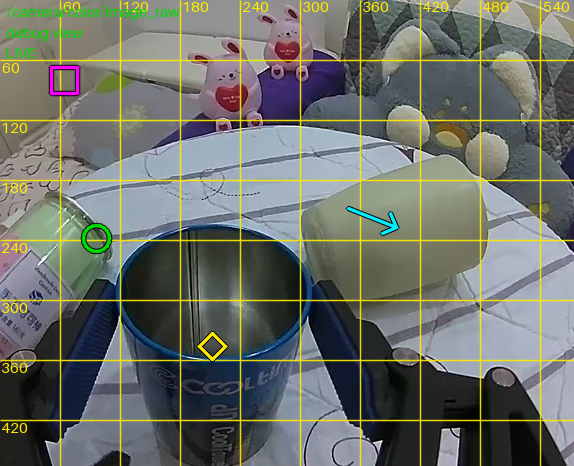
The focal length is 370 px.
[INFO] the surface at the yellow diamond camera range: 15.1 cm.
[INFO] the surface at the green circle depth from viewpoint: 22.0 cm.
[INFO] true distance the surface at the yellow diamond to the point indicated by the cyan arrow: 11.4 cm.
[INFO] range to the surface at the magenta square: 152.8 cm.
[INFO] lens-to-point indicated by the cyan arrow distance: 19.6 cm.
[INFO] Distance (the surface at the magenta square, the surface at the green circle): 183.4 cm.
